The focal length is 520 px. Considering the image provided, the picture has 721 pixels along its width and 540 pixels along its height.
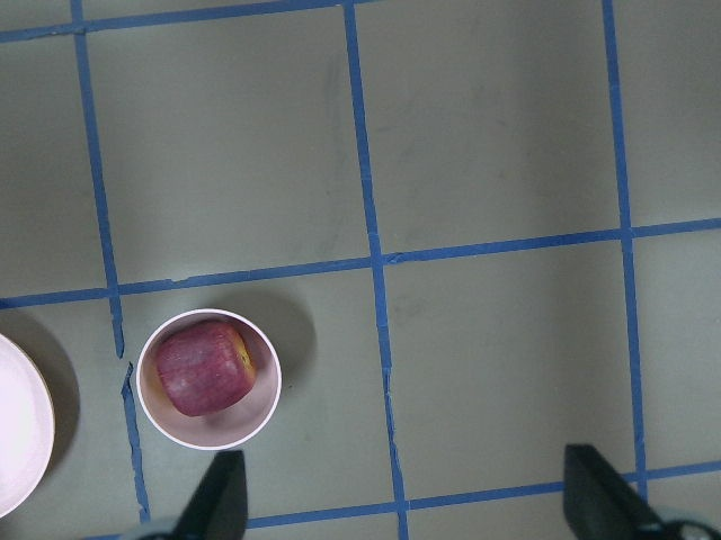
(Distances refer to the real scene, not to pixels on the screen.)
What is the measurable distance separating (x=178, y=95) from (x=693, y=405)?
56.3 cm

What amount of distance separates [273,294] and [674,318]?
0.379 m

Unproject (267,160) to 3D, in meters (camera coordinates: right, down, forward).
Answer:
(-0.085, -0.101, 0.472)

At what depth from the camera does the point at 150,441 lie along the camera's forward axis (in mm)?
492

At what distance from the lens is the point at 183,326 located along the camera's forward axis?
1.502 feet

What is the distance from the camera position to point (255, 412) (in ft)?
1.555

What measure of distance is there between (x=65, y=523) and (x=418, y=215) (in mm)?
443

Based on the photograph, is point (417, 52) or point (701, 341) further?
point (701, 341)

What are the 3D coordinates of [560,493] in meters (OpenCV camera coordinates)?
(0.192, 0.215, 0.506)

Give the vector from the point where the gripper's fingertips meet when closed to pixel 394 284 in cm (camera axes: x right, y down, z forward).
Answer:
(1.8, -4.6, 32.3)

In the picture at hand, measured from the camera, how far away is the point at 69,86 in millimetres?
461

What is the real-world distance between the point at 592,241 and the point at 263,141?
0.316m

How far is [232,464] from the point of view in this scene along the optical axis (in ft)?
0.448

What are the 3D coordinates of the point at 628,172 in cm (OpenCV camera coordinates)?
(24.5, -9.2, 48.2)

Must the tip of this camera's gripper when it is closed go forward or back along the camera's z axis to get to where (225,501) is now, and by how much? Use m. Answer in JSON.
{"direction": "back", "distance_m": 0.035}

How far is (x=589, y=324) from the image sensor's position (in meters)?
0.492

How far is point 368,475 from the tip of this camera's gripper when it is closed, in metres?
0.365

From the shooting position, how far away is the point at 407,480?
0.500 metres

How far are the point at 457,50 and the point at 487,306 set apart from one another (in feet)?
0.768

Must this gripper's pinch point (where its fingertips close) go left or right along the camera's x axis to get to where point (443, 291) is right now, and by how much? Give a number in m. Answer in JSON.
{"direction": "right", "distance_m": 0.063}

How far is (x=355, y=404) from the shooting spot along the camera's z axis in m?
0.493

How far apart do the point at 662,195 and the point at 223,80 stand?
16.33 inches

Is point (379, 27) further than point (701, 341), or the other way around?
point (701, 341)

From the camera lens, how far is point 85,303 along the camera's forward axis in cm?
47.8
